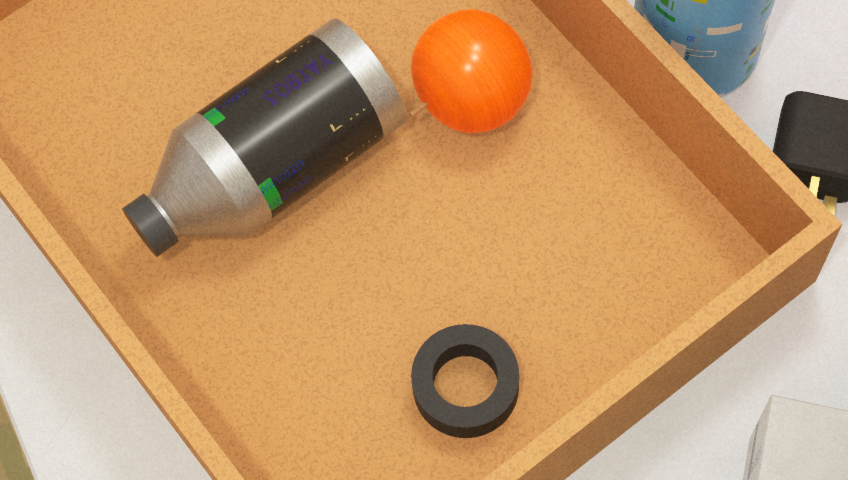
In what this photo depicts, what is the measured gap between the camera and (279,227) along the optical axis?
895mm

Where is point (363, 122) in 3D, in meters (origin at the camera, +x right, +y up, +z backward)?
(-0.030, 0.059, -0.862)

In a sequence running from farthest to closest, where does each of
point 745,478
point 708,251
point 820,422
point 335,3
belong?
point 335,3 → point 708,251 → point 745,478 → point 820,422

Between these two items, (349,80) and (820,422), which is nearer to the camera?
(820,422)

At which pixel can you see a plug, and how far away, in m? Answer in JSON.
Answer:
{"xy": [815, 144], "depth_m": 0.867}

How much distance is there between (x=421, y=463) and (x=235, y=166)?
17.1 centimetres

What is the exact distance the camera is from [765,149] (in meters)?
0.82

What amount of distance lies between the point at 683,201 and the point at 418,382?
0.17 metres

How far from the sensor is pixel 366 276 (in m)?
0.88

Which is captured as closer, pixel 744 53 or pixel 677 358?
pixel 677 358

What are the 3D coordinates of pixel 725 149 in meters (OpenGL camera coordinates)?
(0.147, 0.044, -0.841)

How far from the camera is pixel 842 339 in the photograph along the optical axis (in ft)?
2.83

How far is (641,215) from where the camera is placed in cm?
88.9

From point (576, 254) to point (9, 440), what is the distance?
916mm

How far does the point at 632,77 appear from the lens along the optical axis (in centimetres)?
88.4

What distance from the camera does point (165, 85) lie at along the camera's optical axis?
929mm

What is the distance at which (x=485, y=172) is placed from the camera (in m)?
0.90

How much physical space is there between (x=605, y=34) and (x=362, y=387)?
21.7 centimetres
